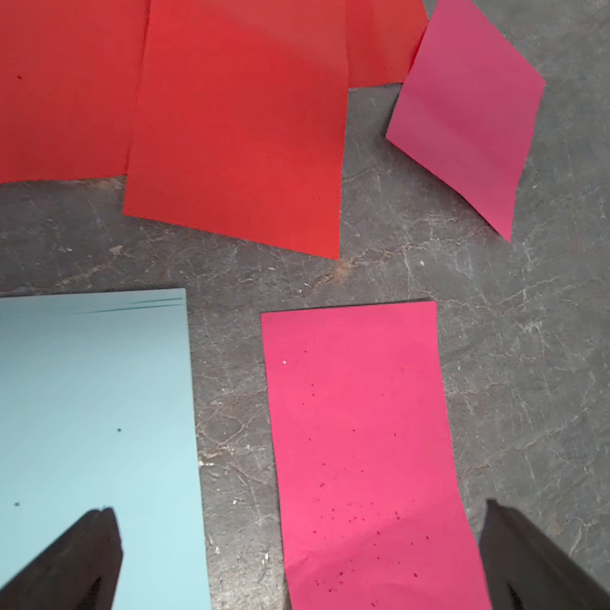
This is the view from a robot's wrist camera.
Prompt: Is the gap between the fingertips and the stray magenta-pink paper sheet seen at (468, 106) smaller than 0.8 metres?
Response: yes

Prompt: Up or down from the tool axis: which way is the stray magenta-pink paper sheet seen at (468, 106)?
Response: up

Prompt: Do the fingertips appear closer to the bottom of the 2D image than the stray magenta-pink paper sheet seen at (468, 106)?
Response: yes

